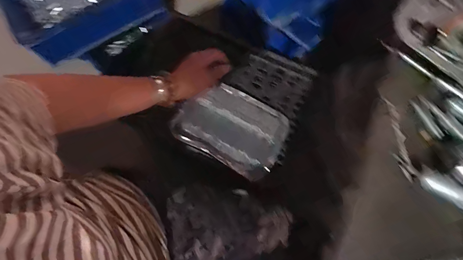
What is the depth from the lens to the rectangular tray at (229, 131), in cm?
70.2
